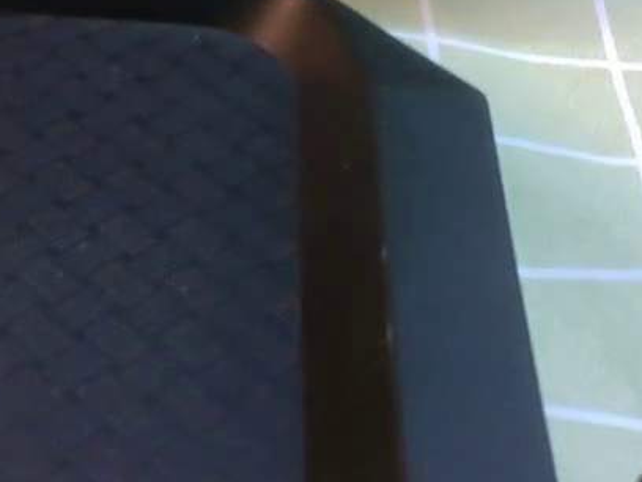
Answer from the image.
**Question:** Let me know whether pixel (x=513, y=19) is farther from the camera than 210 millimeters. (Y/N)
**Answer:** Y

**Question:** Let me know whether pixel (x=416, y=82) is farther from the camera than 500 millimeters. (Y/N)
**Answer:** N

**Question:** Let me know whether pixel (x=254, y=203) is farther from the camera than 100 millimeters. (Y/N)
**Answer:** Y

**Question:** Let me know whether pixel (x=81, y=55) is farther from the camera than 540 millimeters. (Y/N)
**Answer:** N

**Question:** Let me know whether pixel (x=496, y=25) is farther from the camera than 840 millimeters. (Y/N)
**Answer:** N

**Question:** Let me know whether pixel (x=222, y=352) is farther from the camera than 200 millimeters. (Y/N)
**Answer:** Y

